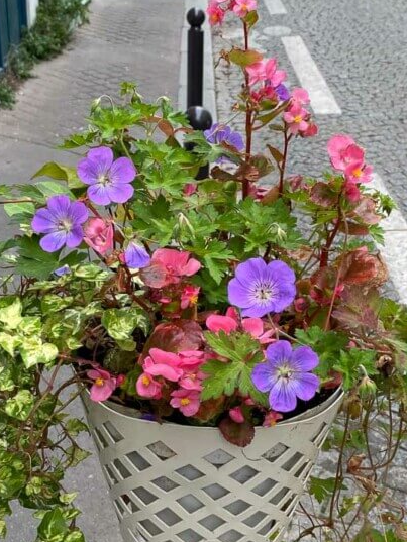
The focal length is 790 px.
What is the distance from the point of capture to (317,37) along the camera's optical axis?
377 inches

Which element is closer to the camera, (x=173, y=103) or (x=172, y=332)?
(x=172, y=332)

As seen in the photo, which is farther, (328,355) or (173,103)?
(173,103)

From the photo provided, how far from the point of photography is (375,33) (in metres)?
9.78

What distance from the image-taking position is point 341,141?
1015 millimetres

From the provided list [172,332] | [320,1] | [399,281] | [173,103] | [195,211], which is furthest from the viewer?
[320,1]

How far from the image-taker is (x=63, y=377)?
9.80 ft

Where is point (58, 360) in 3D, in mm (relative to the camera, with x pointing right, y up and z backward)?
(-181, -112, -972)

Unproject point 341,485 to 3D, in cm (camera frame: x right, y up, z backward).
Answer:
(24, -38, -137)

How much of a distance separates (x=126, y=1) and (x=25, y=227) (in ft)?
36.6

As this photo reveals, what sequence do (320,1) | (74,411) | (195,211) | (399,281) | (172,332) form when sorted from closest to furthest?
(172,332) < (195,211) < (74,411) < (399,281) < (320,1)

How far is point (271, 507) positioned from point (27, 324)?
386mm

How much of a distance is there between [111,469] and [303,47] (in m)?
8.63

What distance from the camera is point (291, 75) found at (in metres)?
8.09

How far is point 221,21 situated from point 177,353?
2.31 ft

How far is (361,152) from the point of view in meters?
1.00

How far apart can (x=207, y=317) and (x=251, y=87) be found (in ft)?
1.44

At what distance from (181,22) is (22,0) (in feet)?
8.39

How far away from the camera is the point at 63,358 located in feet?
3.11

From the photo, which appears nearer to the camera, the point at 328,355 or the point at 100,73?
the point at 328,355

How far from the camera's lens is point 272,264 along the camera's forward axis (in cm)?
90

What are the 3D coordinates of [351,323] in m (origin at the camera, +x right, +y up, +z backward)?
(0.18, -0.06, -0.94)

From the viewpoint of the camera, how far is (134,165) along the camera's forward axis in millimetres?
1089
